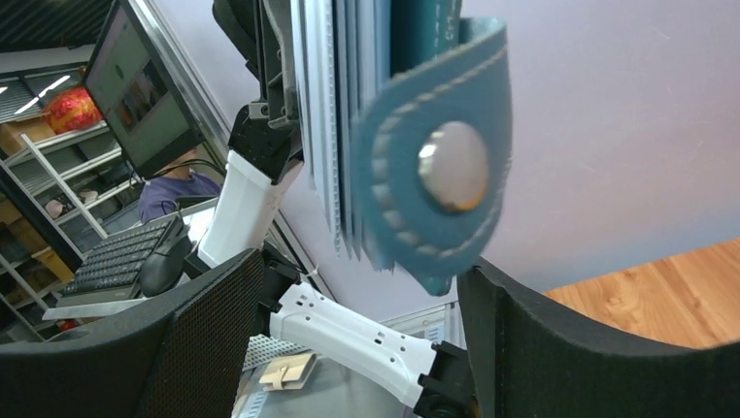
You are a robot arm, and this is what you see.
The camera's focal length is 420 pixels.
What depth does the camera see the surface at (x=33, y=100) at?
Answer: Roughly 156.3 inches
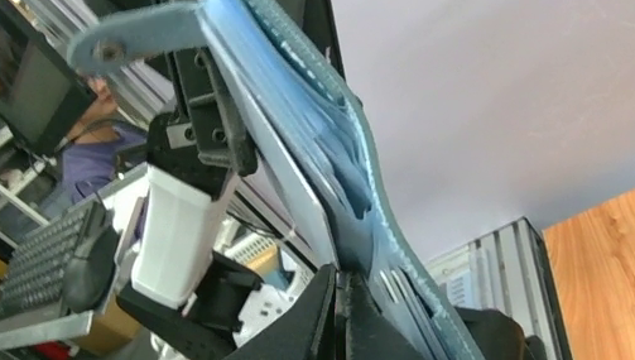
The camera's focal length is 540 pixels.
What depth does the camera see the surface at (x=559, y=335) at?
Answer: Roughly 22.1 inches
